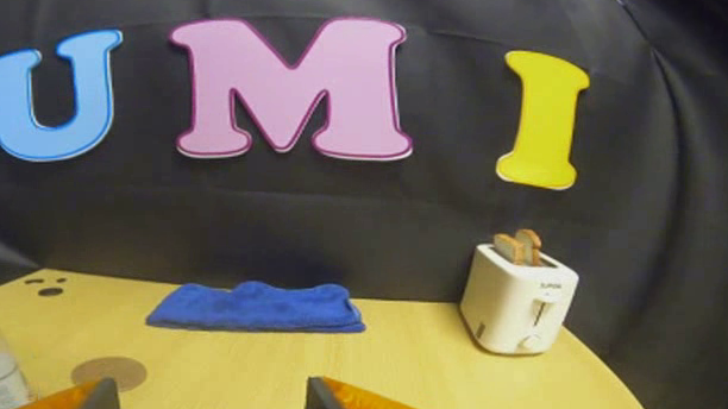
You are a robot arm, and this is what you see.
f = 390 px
> depth from camera for the spot at pixel (x=353, y=240)
Write numbers in words.
Sixty-four centimetres
> Work out how far the spot at pixel (x=118, y=51) is from the camera's viewpoint. Write numbers in words.
Fifty centimetres
> Camera-to-spot at pixel (x=387, y=142) range? Write numbers in words.
Sixty-one centimetres
> In this picture, how far from the camera is the spot at pixel (x=347, y=167)? Write numbers in words.
Sixty-one centimetres
> What is the distance between the camera and the spot at pixel (x=85, y=151)? Write numbers in words.
Fifty-two centimetres
